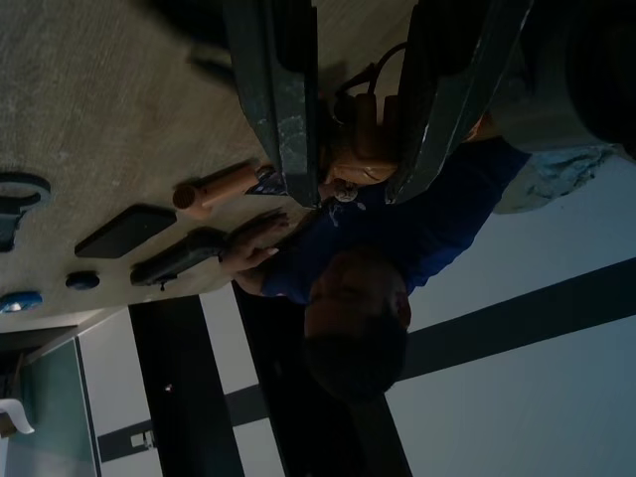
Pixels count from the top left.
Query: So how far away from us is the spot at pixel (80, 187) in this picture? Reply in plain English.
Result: It's 491 millimeters away.
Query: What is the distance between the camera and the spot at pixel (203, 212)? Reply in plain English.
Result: 591 millimeters from the camera.
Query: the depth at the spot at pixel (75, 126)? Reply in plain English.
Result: Maybe 392 millimeters.
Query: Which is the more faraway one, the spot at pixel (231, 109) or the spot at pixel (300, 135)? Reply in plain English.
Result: Probably the spot at pixel (231, 109).
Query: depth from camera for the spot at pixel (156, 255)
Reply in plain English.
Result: Looks like 788 millimeters.
